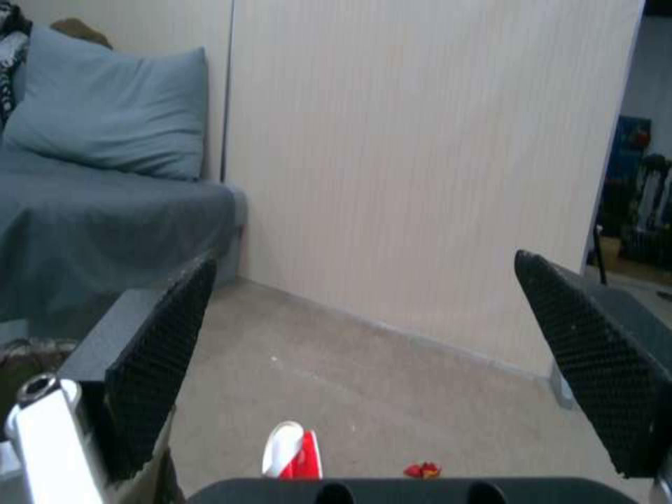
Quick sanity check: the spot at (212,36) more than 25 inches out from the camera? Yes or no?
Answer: Yes
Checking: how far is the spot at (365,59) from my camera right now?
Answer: 46.6 inches
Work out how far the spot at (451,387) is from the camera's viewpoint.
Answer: 39.9 inches
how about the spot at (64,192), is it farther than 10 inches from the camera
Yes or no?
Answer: Yes
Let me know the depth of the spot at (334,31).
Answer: 47.3 inches
